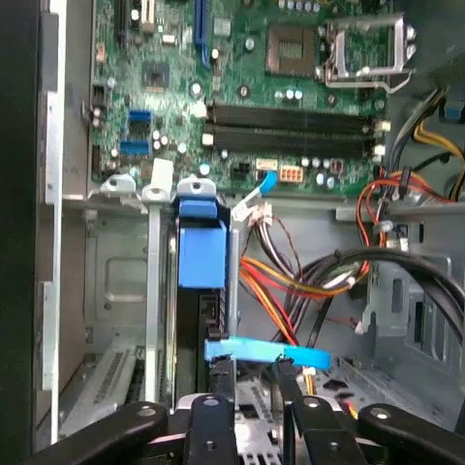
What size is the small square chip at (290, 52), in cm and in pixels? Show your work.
True span ≈ 4.2 cm
Opposite edges: (289, 75), (293, 26)
Apparent span = √((293 - 289)² + (75 - 26)²) = 49 px
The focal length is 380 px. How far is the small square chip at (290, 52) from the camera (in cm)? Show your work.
Distance from the camera = focal length · true span / apparent span = 380 · 4.2 / 49 = 32.6 cm
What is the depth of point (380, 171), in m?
0.32
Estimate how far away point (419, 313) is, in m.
0.35
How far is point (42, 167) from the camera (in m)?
0.15
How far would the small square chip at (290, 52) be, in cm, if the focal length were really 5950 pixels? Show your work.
Distance from the camera = focal length · true span / apparent span = 5950 · 4.2 / 49 = 510.0 cm
